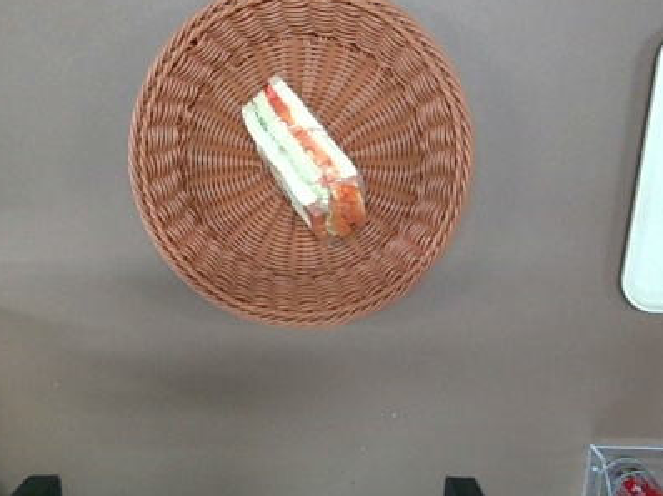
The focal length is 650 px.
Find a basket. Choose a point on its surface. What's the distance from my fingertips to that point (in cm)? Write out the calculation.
Where the fingertips would meet: pixel (258, 486), depth ~ 16.3 cm
Basket: pixel (355, 55), depth ~ 56.9 cm
Forward = object depth - fingertip depth = 56.9 - 16.3 = 40.6 cm
Right of the fingertips ~ 5.6 cm
Down from the fingertips ~ -25.0 cm
Total distance = sqrt(forward**2 + right**2 + down**2) = sqrt(40.6**2 + 5.6**2 + (-25.0)**2) = 48.0 cm
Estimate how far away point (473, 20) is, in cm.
57.0
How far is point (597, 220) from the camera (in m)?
0.610
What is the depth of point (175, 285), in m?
0.638
